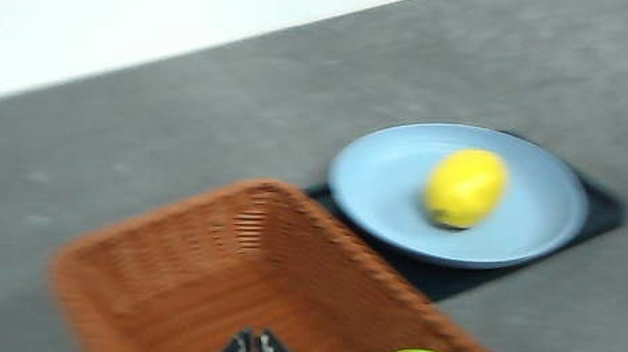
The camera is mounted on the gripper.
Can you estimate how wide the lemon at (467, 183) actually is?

7.4 cm

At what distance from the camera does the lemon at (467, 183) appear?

48.4 cm

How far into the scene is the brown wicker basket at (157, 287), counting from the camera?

46.6 cm

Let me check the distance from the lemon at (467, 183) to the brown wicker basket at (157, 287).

25.2 cm

